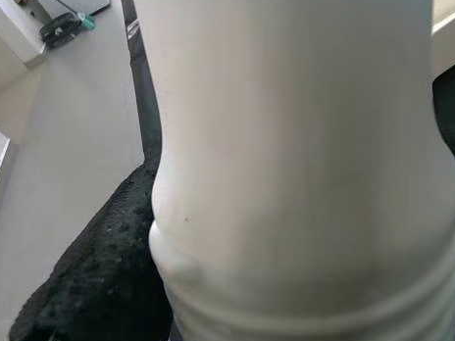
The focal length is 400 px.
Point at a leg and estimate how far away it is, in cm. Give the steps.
Position in the image: (301, 89)
Edge pixels: (163, 141), (434, 111)
Apparent size = √((434 - 163)² + (141 - 111)²) = 273 px
Real size ≈ 4.4 cm
Depth = focal length × real size / apparent size = 400 × 4.4 / 273 = 6.4 cm
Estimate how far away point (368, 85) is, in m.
0.061
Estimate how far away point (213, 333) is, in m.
0.059
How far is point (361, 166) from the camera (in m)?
0.060
